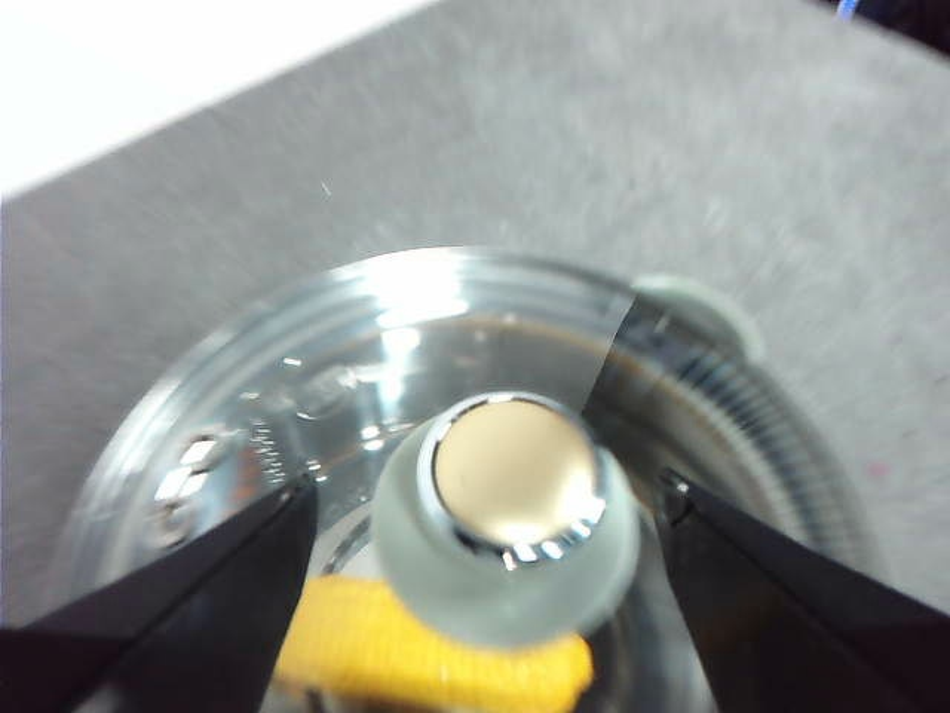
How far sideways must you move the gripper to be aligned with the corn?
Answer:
1.8 inches left
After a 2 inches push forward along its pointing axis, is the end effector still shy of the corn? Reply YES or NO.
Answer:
YES
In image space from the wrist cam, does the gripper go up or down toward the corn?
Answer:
Down
